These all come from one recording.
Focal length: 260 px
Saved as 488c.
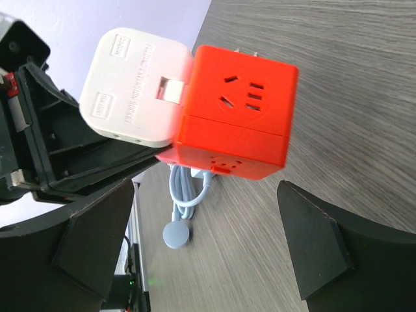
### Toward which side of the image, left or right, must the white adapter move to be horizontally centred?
Right

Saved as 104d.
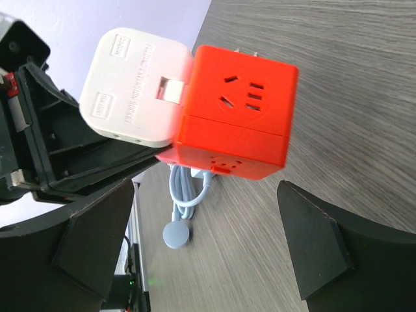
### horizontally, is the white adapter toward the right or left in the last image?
Left

